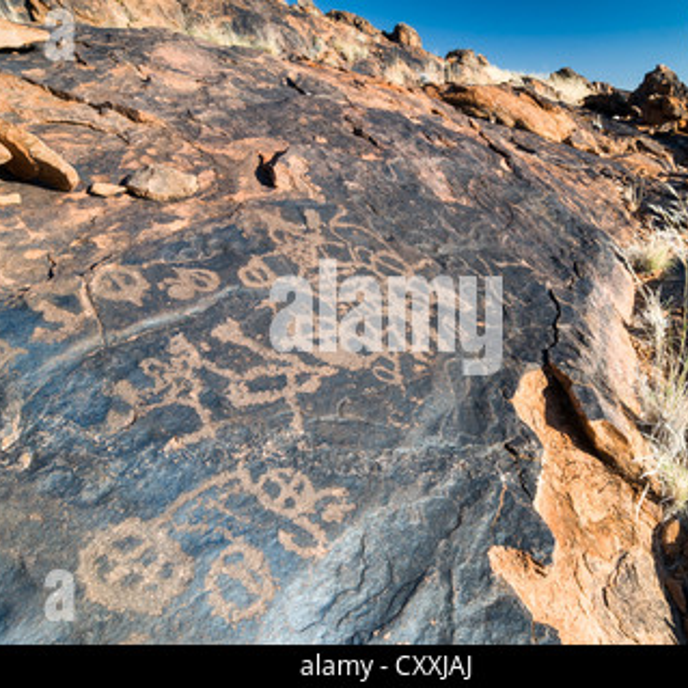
Question: Tell me the distance between the camera and the flat rock slab located at <33, 156>.
Answer: 5.5 ft.

Question: Please compute the straight-line distance between the weathered stone located at <512, 111> and the flat rock slab located at <33, 156>.
Answer: 11.4 ft.

